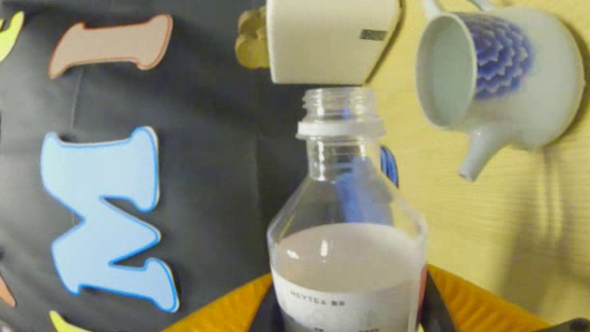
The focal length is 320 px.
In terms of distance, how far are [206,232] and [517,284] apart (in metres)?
0.470

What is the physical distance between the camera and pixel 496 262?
7.77 inches

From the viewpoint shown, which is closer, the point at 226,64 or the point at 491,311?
the point at 491,311

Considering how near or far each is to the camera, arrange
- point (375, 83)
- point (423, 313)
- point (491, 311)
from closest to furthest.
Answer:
point (491, 311)
point (423, 313)
point (375, 83)

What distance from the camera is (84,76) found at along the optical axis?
55.1cm

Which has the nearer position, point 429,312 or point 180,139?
point 429,312

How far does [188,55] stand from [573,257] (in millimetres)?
651

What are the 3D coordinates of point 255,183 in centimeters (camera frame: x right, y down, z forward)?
(-6.8, 3.5, 53.0)

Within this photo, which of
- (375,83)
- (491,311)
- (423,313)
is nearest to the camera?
(491,311)

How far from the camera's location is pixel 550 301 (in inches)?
5.11

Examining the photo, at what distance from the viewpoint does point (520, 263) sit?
16.6 centimetres

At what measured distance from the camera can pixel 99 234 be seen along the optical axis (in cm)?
50.8

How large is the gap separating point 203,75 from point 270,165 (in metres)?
0.230

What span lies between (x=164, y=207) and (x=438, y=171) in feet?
1.478

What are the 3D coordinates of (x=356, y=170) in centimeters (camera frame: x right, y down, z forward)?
(2.2, 0.2, 11.1)

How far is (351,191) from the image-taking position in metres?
0.108

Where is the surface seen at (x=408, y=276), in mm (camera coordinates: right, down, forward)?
(38, 45, 98)

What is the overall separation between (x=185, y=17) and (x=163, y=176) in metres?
0.377

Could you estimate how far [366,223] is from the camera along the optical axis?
0.338ft

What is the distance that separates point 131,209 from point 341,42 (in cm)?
47.7

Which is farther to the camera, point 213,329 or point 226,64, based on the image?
point 226,64

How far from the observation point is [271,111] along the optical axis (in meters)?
0.545

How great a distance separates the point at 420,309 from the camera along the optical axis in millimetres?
110
